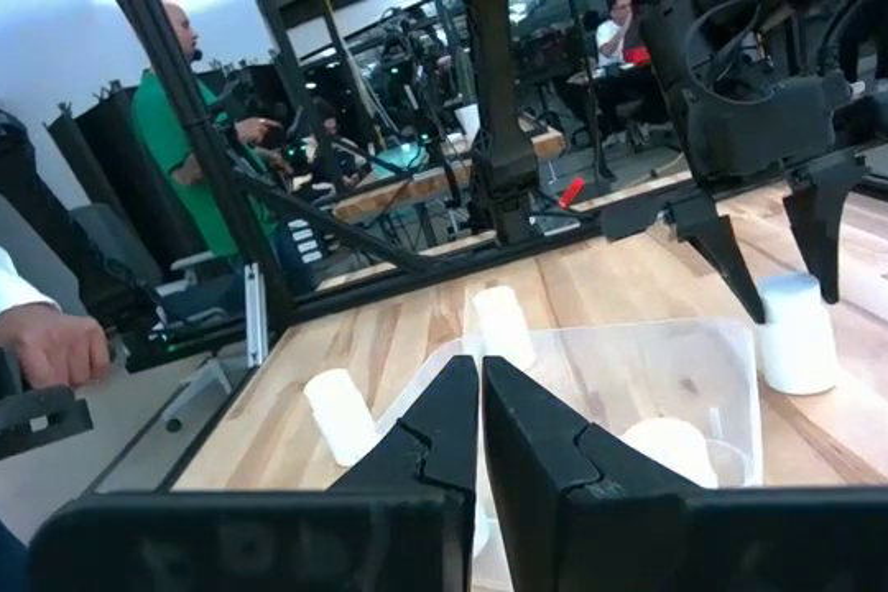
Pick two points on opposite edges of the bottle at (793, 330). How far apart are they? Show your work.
Actual size ≈ 8.0 cm
Endpoints: (785, 273), (803, 395)
Size in pixels = √((803 - 785)² + (395 - 273)²) = 123 px
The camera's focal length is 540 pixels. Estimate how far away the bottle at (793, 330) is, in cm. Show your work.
Depth = focal length × actual size / size in pixels = 540 × 8.0 / 123 = 35.1 cm
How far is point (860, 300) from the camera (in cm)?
41.4
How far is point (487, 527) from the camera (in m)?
0.325
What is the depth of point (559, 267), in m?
0.672
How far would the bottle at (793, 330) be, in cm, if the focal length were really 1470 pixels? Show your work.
Depth = focal length × actual size / size in pixels = 1470 × 8.0 / 123 = 95.6 cm
